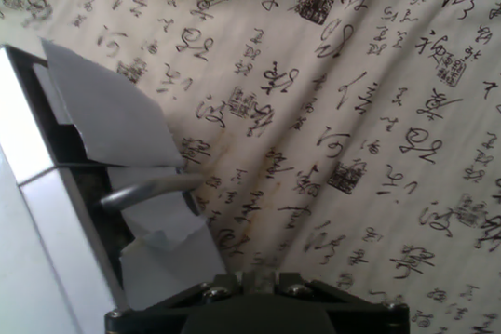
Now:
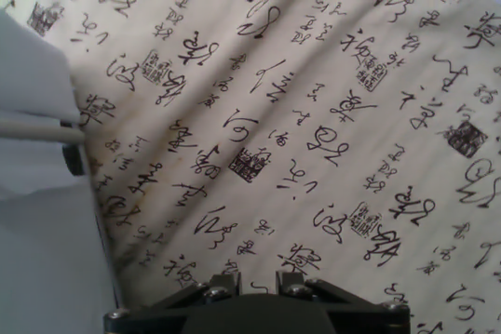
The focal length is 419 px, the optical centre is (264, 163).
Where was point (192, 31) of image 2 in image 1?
[270, 62]
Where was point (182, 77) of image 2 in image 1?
[268, 107]
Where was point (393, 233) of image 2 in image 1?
[499, 217]
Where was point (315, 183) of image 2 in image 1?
[414, 184]
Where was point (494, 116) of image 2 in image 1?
out of view
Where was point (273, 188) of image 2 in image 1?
[373, 195]
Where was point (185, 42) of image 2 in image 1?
[265, 73]
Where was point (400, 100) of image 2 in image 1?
[484, 90]
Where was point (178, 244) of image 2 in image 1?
[290, 264]
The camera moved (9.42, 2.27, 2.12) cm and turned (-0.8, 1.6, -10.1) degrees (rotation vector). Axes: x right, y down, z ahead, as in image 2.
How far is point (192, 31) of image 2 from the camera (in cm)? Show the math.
Match in image 1: (270, 62)
Lens distortion: small
Without the rotation = (270, 62) rotated by (0.8, -1.6, 10.1) degrees = (277, 57)
Shift in x = 277 - 192 = 85 px
Pixels from centre = 277 - 264 = 13 px
Depth = (focal length * move right - pixels from centre * move ahead) / shift = (419 * 9.42 - 13 * 2.12) / 85 = (3946.98 - 27.56) / 85 = 3919.42 / 85 = 46.1 cm
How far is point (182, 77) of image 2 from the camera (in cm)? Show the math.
Match in image 1: (268, 107)
Lens distortion: small
Without the rotation = (268, 107) rotated by (0.8, -1.6, 10.1) degrees = (267, 102)
Shift in x = 267 - 182 = 85 px
Pixels from centre = 267 - 264 = 3 px
Depth = (focal length * move right - pixels from centre * move ahead) / shift = (419 * 9.42 - 3 * 2.12) / 85 = (3946.98 - 6.36) / 85 = 3940.62 / 85 = 46.4 cm
